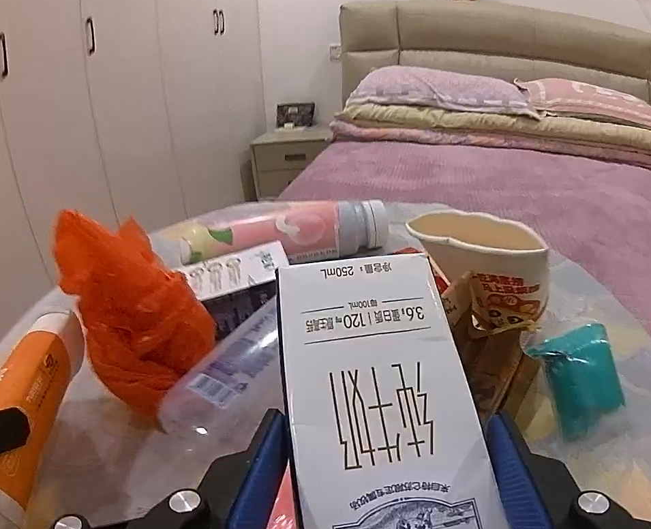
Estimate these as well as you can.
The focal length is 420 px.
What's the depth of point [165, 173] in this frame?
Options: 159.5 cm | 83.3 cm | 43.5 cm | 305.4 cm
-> 159.5 cm
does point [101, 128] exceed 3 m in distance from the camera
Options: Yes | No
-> No
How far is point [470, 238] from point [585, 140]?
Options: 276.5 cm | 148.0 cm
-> 148.0 cm
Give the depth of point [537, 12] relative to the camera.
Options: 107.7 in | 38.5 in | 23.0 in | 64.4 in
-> 64.4 in
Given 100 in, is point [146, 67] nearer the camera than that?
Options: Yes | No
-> Yes
